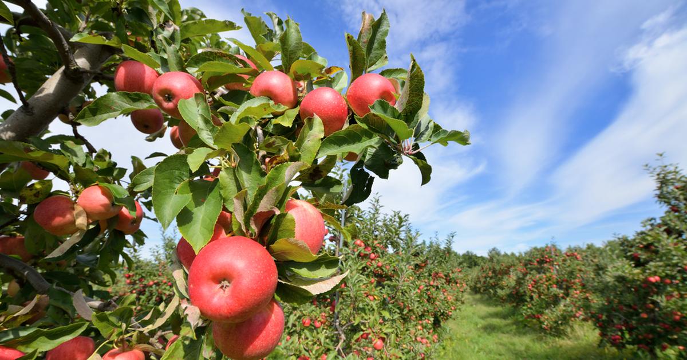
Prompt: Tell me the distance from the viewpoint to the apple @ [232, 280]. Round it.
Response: Close to 31 centimeters.

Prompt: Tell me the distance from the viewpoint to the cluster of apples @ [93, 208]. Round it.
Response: Close to 62 centimeters.

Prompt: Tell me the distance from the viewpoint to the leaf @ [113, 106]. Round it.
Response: Close to 45 centimeters.

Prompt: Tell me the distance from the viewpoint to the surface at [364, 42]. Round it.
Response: Close to 47 centimeters.

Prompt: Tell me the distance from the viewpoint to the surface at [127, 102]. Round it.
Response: Close to 46 centimeters.

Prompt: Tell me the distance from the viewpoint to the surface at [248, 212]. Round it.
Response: Close to 35 centimeters.

